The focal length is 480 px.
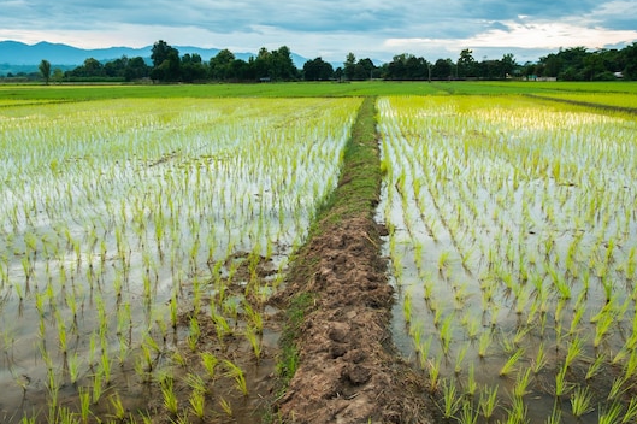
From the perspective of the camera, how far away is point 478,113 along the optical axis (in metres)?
15.3

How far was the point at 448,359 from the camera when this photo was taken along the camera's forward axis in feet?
8.50

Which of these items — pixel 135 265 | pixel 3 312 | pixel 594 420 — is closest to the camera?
pixel 594 420

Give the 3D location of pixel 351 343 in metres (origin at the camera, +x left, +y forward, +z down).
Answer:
(-0.18, 2.58, 0.71)

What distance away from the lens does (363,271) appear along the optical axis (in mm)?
3510

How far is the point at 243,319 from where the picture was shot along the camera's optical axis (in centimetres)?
315

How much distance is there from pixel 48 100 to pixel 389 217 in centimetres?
2629

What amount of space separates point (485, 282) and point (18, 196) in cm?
554

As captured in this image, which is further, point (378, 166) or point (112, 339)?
point (378, 166)

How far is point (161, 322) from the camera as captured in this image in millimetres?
3032

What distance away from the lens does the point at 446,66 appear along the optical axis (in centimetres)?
6374

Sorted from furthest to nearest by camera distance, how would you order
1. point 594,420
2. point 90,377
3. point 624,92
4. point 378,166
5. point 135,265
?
1. point 624,92
2. point 378,166
3. point 135,265
4. point 90,377
5. point 594,420

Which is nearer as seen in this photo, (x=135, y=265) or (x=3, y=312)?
(x=3, y=312)

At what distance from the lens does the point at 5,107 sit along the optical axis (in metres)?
20.7

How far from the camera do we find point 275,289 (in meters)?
3.55

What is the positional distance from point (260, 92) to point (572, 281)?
3244 centimetres

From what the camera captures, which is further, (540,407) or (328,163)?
(328,163)

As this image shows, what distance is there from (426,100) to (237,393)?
21309 millimetres

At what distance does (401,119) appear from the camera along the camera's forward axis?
45.8ft

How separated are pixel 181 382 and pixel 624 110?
16787 millimetres

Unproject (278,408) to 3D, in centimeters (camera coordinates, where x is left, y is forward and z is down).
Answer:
(18, 219, 89)

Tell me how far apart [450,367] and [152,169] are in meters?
6.14

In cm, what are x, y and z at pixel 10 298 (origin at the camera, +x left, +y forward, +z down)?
(213, 341, 60)
